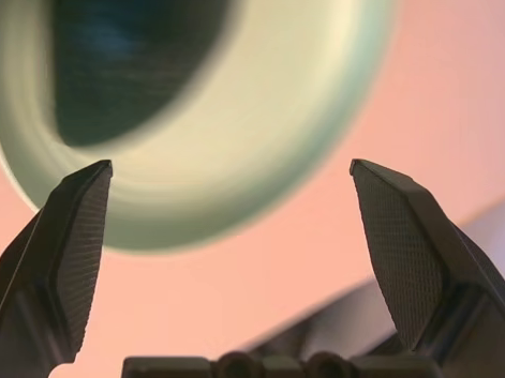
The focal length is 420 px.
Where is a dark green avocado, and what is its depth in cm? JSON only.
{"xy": [137, 11], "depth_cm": 16.8}
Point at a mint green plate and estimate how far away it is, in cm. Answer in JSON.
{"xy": [320, 54], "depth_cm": 22.9}
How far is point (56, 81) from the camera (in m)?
0.170
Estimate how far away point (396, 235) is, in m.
0.100
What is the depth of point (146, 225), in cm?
22.5
